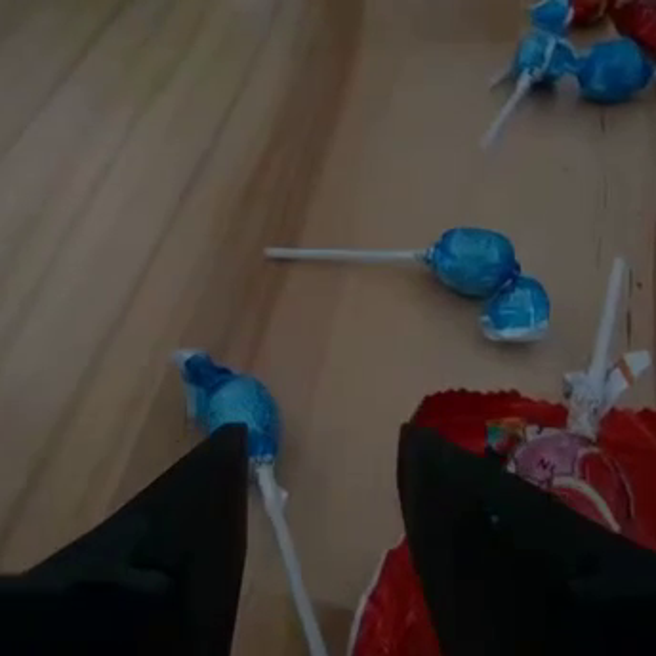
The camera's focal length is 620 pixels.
What's the spacing between the jaw tips and the white stick @ <267, 487>?
a. 1.3cm b. 3.2cm c. 5.0cm d. 2.1cm
c
Tell me the distance from the viewpoint to the small blue-wrapped lollipop @ <229, 399>.
a. 7.4cm b. 15.9cm
b
Relative to my fingertips, how far to the side is the small blue-wrapped lollipop @ <229, 399>?
a. 2.2cm right b. 2.2cm left
b
